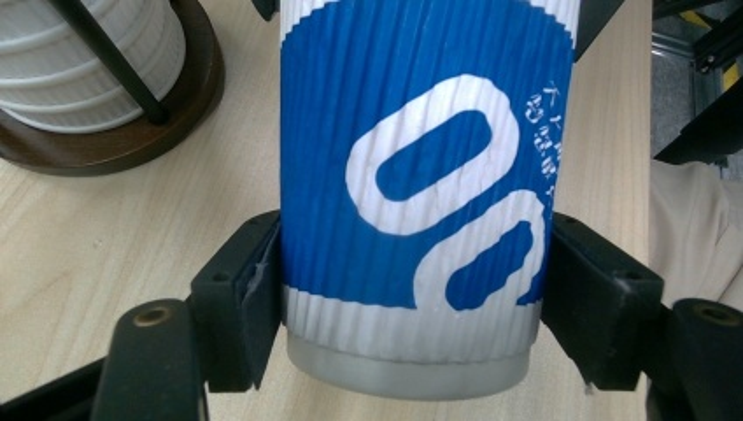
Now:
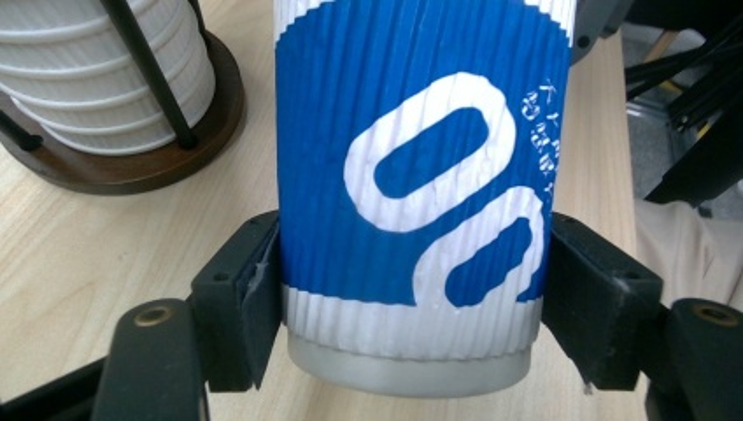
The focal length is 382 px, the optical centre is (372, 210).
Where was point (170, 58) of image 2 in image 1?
[123, 23]
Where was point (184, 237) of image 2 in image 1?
[162, 221]
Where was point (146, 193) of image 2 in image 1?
[118, 174]
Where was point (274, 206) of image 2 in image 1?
[257, 184]
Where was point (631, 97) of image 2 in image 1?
[654, 34]
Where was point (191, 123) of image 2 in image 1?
[160, 95]
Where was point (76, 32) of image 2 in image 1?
out of view
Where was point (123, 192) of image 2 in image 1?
[93, 173]
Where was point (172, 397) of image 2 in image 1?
on the gripper
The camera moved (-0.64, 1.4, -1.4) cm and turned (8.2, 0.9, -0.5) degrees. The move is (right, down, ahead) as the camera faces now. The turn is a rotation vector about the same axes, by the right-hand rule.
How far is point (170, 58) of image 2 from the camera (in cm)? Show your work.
Match in image 1: (123, 23)
Lens distortion: small
Without the rotation = (123, 23) rotated by (-8.2, -0.9, 0.5) degrees = (130, 83)
Disparity in x = 130 − 170 = -40 px
Pixels from centre = 130 − 372 = -242 px
Depth = (focal length × move right − pixels from centre × move ahead) / disparity = (382 × (-0.64) − (-242) × (-1.4)) / (-40) = (-244.48 − 338.8) / (-40) = -583.28 / (-40) = 14.6 cm
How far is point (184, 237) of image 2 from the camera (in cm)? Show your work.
Match in image 1: (162, 221)
Lens distortion: small
Without the rotation = (162, 221) rotated by (-8.2, -0.9, 0.5) degrees = (151, 275)
Disparity in y = 275 − 237 = 38 px
Pixels from centre = 275 − 210 = 65 px
Depth = (focal length × move down − pixels from centre × move ahead) / disparity = (382 × 1.4 − 65 × (-1.4)) / 38 = (534.8 − (-91)) / 38 = 625.8 / 38 = 16.5 cm
